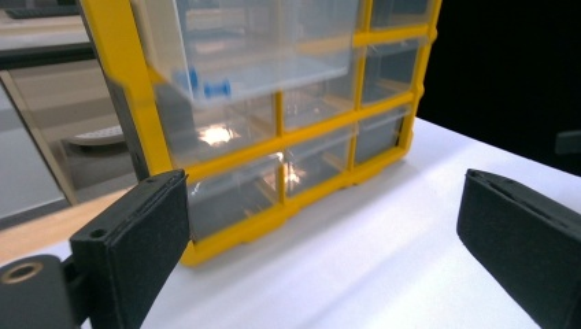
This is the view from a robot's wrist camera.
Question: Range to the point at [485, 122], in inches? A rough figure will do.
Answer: 41 inches

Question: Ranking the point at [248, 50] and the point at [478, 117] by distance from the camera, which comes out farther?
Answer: the point at [478, 117]

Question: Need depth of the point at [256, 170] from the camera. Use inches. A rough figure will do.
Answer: 12 inches

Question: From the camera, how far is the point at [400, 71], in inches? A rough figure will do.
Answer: 16 inches

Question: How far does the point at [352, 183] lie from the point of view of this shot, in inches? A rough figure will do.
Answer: 17 inches

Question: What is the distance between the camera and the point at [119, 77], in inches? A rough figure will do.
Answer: 8 inches

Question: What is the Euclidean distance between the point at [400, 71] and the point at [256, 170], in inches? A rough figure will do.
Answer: 10 inches

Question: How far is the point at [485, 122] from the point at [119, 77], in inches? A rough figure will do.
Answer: 46 inches

